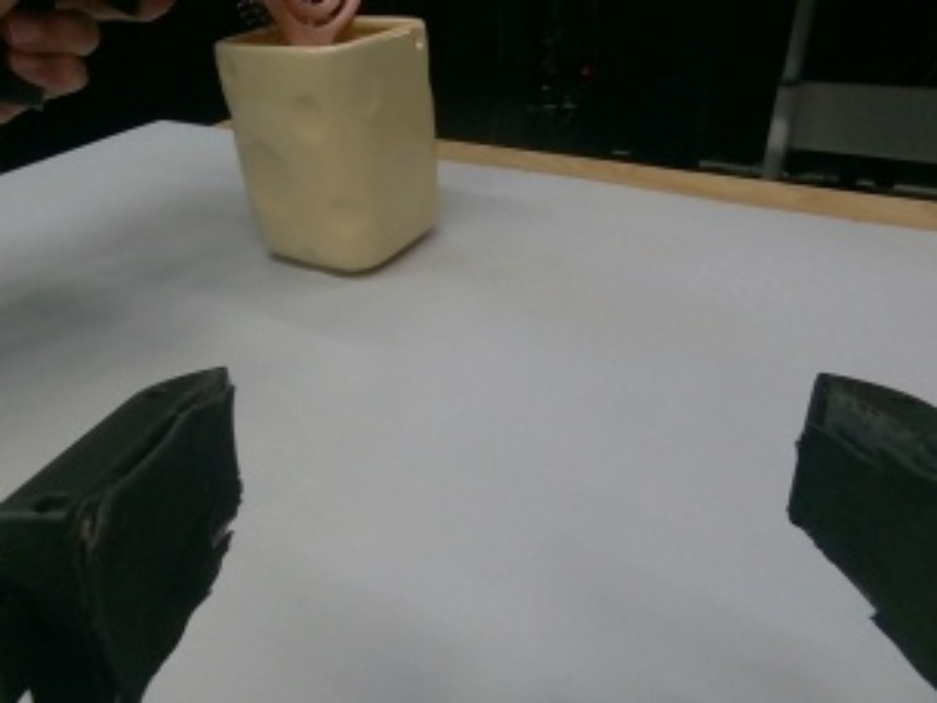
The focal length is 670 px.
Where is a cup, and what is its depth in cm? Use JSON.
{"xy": [331, 103], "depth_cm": 29.4}
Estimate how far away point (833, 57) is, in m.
1.444
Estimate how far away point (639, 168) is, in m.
0.498
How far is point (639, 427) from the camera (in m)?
0.240
